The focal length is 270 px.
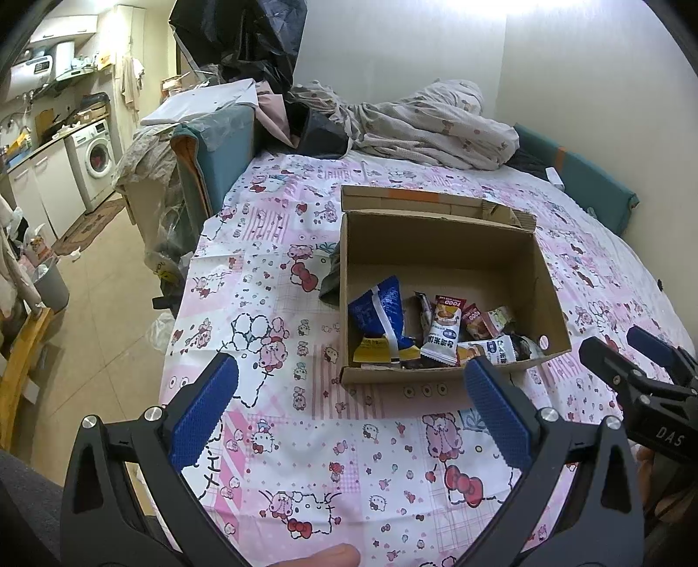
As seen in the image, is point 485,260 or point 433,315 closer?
point 433,315

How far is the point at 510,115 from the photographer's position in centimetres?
128.2

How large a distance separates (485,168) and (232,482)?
1271 millimetres

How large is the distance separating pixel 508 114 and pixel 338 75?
3.654 ft

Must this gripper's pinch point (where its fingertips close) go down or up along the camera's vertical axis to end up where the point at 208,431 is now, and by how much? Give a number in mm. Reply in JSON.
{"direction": "down", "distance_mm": 19}

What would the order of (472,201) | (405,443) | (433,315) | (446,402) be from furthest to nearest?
1. (472,201)
2. (433,315)
3. (446,402)
4. (405,443)

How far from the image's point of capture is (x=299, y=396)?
0.28 metres

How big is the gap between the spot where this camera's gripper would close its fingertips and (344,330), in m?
0.11

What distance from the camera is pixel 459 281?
15.43 inches

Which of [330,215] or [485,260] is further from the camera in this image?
[330,215]

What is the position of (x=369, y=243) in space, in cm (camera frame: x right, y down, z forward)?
(2.5, -4.8, 35.5)

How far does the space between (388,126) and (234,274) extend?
0.90 metres

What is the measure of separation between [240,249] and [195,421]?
42.8 centimetres

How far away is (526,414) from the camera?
6.3 cm

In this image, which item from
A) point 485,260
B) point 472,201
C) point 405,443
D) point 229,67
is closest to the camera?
point 405,443

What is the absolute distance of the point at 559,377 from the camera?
0.29 meters

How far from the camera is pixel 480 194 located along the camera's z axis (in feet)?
2.40

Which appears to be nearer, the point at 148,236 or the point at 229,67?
the point at 148,236

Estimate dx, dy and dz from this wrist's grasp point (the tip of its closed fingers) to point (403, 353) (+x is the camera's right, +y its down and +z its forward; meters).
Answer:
(0.058, 0.047, 0.152)

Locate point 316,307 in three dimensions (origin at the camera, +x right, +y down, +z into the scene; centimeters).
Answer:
(-5.0, 4.0, 38.1)

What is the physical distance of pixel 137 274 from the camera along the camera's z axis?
104.9cm

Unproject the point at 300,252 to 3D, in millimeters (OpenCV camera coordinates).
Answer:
(-87, -48, 462)

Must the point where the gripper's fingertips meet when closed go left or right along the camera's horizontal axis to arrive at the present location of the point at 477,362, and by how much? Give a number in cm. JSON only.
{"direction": "right", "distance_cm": 5.2}

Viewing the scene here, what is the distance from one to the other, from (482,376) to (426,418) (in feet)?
0.73

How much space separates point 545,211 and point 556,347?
693 millimetres

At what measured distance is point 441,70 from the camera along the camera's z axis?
1220mm

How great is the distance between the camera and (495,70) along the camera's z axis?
3.934 feet
